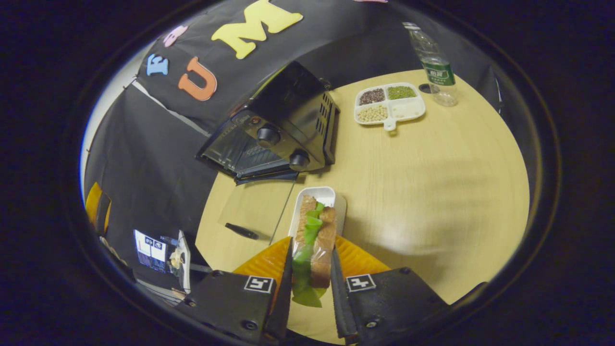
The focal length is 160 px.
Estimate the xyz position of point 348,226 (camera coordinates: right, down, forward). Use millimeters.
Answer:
(63, 90, 227)

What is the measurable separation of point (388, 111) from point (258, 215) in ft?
1.357

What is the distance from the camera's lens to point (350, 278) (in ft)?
0.215

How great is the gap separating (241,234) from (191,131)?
855mm

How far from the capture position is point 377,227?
0.197 metres

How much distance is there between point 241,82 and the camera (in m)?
0.537

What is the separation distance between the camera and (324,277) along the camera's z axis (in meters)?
0.091

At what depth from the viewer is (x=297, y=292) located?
0.089 metres

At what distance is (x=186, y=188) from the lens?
3.132 feet

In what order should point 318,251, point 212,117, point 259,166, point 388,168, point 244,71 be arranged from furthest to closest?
point 212,117 > point 244,71 > point 259,166 > point 388,168 > point 318,251

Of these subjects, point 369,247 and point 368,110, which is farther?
point 368,110

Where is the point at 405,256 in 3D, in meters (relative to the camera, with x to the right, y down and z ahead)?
(0.129, 0.122, 0.148)

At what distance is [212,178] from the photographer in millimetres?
930

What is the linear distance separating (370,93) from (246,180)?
17.65 inches

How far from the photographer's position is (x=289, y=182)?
0.355 m

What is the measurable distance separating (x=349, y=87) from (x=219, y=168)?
510 millimetres

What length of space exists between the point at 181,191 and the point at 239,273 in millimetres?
1373

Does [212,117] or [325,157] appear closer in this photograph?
[325,157]

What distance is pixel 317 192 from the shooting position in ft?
0.839

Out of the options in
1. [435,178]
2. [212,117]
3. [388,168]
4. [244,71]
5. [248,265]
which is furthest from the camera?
[212,117]

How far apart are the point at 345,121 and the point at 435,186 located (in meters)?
0.262

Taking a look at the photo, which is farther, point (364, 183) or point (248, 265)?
point (364, 183)

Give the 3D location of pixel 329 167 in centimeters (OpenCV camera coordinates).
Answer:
(4.3, -2.0, 31.0)
